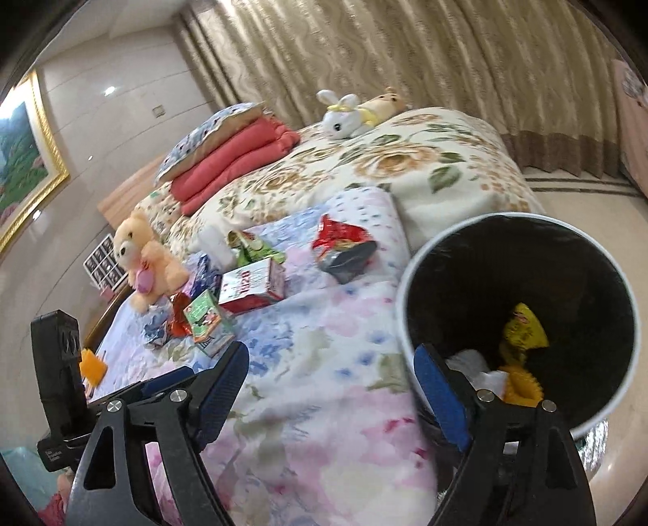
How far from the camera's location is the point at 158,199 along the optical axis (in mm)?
1063

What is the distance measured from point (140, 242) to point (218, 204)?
0.377 meters

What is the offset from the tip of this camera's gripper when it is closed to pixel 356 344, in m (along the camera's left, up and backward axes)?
(-0.021, -0.018, -0.070)

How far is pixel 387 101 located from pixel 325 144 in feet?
0.987

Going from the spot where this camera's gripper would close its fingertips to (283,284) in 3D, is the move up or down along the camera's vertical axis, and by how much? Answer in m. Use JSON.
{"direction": "up", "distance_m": 0.029}

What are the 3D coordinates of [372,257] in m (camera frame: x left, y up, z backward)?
(-0.048, 0.023, -0.272)

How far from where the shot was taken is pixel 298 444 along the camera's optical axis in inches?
5.97

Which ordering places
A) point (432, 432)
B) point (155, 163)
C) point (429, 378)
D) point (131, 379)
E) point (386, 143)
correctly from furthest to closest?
point (155, 163)
point (386, 143)
point (131, 379)
point (432, 432)
point (429, 378)

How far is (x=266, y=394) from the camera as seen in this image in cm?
19.5

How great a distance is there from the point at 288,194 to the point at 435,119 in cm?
46.4

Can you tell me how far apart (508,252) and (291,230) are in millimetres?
334

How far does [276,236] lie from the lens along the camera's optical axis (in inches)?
16.88

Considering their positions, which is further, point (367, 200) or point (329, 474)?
point (367, 200)

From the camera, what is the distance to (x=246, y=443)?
16.4 cm

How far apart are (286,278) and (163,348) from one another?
0.757 ft

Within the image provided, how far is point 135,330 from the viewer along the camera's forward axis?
437 mm

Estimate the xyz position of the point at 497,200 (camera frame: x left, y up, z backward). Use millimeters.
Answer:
(-271, 125, -322)

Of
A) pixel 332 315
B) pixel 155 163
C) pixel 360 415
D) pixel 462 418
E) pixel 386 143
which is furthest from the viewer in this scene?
pixel 155 163

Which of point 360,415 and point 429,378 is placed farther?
point 360,415

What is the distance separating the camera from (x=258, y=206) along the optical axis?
0.598 m

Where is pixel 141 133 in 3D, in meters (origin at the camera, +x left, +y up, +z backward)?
(1.223, 0.946, -1.070)

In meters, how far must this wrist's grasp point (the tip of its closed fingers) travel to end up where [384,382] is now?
0.064

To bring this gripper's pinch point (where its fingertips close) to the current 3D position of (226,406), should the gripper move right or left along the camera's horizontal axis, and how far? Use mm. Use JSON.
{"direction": "left", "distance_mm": 42}

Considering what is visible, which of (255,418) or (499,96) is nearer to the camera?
(255,418)

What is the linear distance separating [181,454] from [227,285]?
0.903 ft

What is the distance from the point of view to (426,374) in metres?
0.093

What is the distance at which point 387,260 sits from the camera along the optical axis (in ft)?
0.868
